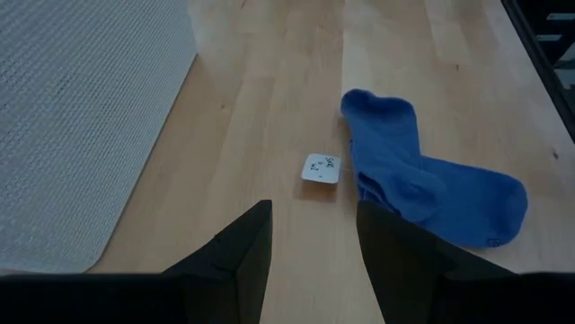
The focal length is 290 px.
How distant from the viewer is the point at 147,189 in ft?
0.981

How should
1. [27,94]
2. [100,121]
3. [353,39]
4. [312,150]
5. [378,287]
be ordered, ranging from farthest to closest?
[353,39] > [312,150] > [100,121] > [27,94] > [378,287]

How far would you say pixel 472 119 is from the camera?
1.087 feet

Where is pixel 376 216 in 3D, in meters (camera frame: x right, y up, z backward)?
(0.027, -0.016, -0.090)

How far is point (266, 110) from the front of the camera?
0.352m

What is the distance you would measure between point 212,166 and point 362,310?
0.198 m

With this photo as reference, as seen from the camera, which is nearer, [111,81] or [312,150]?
[111,81]

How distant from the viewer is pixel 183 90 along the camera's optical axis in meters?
0.379

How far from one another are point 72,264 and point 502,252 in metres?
0.363

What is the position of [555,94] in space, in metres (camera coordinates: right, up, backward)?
(0.318, 0.084, -0.344)

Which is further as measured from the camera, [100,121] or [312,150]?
[312,150]

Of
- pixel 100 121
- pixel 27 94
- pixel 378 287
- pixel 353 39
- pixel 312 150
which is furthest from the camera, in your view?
pixel 353 39

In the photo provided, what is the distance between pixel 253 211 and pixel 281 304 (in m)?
0.169

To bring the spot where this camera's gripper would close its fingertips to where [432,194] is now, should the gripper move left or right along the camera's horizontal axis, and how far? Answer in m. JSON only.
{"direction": "right", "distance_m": 0.122}

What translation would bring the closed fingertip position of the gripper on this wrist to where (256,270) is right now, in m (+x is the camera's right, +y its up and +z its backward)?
(-0.019, -0.009, 0.032)

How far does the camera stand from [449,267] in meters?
0.060

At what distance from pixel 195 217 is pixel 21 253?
124 millimetres

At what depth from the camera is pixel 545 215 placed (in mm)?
266

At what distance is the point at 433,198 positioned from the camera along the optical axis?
26.6 centimetres

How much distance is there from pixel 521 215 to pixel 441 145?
4.03 inches

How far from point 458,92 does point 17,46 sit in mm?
412

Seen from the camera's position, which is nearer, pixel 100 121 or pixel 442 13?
pixel 100 121

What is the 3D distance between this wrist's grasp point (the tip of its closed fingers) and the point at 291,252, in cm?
15.9

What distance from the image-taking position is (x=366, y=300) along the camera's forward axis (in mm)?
233

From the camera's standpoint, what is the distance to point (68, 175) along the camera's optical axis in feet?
0.707

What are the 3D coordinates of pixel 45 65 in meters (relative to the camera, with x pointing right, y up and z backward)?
(-0.157, 0.064, -0.185)

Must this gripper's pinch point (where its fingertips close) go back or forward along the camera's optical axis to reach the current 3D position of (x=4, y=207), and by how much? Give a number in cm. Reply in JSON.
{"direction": "forward", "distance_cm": 6.2}
